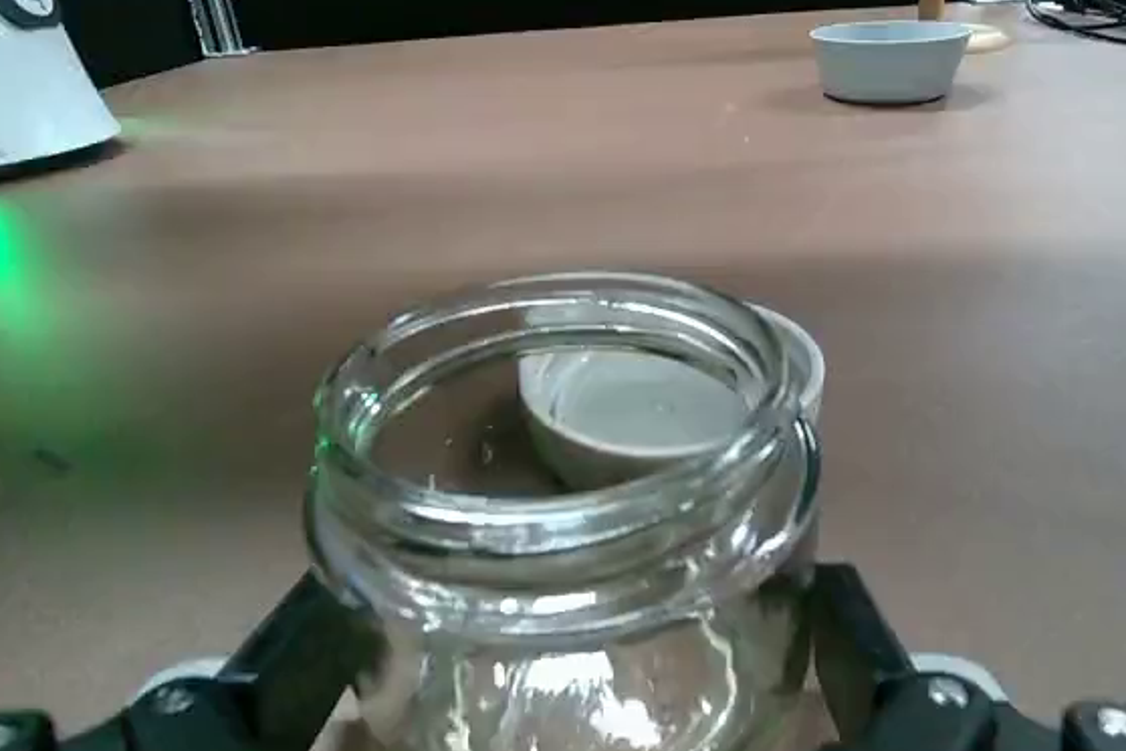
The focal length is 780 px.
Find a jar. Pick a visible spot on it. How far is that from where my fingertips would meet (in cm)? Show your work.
Where the fingertips would meet: pixel (589, 574), depth: about 15.6 cm
Jar: pixel (610, 634), depth: about 11.5 cm
Ahead = object depth - fingertip depth = 11.5 - 15.6 = -4.1 cm
Right of the fingertips: about 0.5 cm
Down from the fingertips: about -0.5 cm
Distance = sqrt(ahead^2 + right^2 + down^2) = sqrt((-4.1)^2 + 0.5^2 + (-0.5)^2) = 4.2 cm
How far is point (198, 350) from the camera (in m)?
0.290
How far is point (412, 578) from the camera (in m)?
0.117
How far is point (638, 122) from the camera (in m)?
0.581
